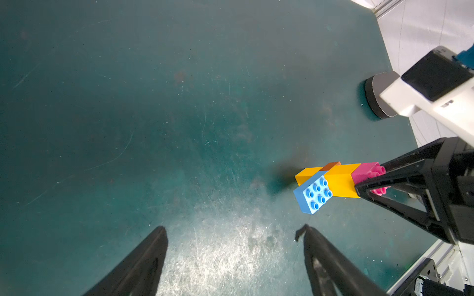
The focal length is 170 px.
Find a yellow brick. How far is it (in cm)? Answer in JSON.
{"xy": [338, 177], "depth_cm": 21.9}
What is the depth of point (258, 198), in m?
0.249
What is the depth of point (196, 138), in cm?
22.8
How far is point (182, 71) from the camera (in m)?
0.239
